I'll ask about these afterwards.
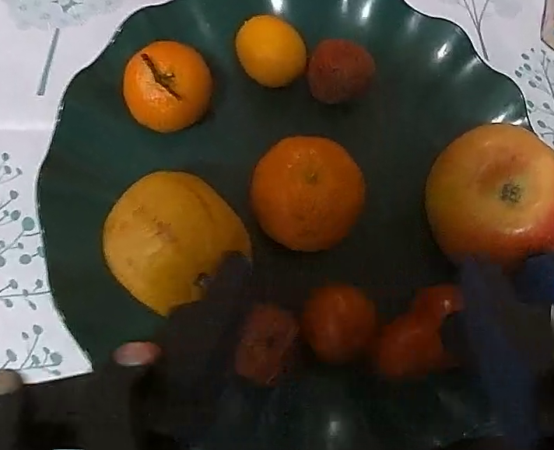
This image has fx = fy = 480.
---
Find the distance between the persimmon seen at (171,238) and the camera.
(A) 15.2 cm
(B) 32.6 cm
A
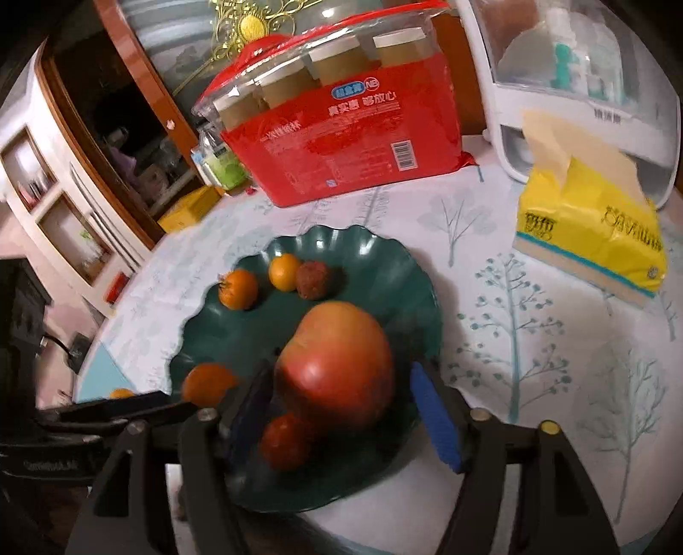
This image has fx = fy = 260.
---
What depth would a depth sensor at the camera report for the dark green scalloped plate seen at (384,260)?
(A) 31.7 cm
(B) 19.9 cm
B
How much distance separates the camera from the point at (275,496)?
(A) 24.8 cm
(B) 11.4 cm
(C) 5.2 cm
B
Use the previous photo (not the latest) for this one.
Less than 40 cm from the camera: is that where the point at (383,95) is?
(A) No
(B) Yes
B
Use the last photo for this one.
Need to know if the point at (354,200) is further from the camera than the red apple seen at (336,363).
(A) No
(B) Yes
B
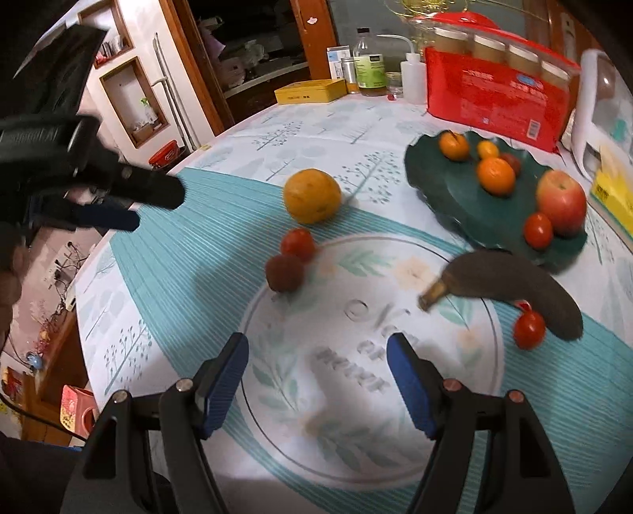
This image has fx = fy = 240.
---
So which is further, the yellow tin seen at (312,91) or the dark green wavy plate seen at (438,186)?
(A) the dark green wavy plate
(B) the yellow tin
B
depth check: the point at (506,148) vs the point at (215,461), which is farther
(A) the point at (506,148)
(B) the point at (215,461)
A
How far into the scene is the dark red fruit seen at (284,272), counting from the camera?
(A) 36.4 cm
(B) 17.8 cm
B
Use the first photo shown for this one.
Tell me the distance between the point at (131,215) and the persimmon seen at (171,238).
1.7 cm.
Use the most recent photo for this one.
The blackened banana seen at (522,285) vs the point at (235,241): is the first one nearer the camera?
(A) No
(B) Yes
B
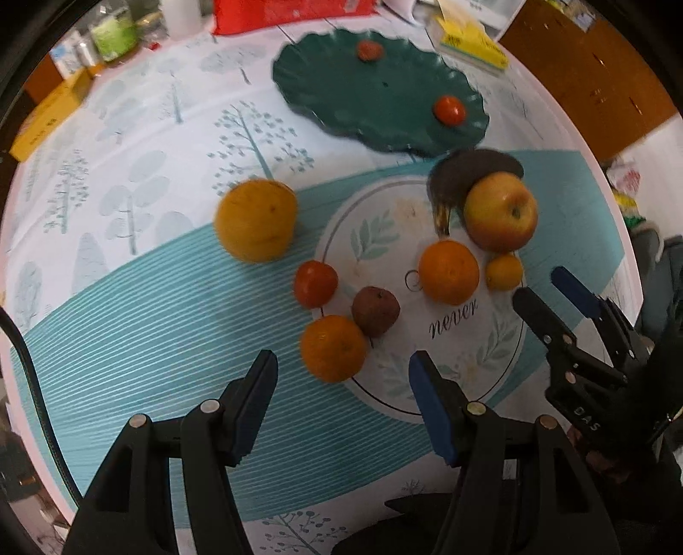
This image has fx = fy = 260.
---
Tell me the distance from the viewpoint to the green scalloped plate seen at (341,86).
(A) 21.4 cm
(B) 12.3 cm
A
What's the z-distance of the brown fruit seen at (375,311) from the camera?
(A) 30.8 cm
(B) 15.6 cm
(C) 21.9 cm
B
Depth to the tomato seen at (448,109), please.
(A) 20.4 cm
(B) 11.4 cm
A
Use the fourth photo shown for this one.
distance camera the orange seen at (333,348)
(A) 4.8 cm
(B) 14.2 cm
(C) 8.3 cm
B
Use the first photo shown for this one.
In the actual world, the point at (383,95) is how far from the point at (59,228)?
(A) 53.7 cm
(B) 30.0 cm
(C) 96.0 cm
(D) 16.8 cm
D
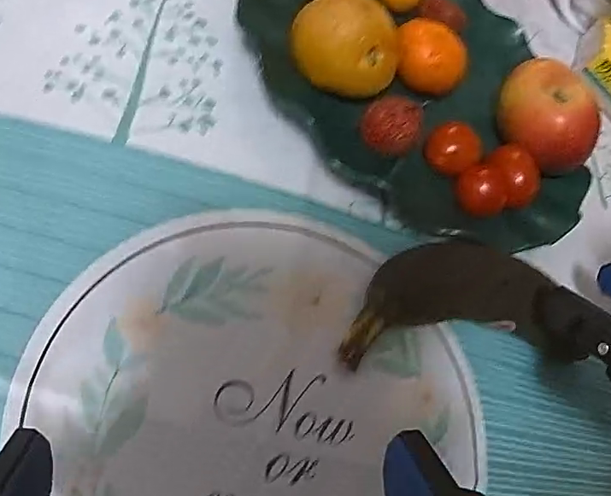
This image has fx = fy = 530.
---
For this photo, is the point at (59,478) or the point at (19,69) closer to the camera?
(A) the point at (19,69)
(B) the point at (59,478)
B
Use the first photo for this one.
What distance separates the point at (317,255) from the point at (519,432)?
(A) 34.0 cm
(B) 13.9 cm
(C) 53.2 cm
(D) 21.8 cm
B
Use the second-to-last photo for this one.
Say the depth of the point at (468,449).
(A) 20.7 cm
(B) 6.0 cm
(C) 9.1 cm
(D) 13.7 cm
B
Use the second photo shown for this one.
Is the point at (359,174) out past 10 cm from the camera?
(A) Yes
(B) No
A
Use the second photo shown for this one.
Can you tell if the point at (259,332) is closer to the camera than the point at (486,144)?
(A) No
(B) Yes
B
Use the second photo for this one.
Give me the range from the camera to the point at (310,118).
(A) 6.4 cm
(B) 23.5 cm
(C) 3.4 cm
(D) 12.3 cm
B
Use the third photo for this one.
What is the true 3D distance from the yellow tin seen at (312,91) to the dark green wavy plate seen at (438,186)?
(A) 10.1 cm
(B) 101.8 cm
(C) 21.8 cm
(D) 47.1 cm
D
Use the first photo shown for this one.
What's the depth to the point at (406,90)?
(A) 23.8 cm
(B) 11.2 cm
A
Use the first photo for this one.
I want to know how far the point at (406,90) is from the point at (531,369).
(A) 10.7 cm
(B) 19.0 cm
B
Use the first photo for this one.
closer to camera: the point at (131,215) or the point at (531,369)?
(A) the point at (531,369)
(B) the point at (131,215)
A
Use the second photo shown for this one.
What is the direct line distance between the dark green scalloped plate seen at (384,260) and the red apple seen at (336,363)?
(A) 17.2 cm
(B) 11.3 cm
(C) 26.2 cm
B
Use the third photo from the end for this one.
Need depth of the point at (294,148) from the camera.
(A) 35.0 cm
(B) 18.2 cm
A
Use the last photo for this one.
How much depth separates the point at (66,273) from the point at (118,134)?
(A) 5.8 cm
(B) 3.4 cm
B
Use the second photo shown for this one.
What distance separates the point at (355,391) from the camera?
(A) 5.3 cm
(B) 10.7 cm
B
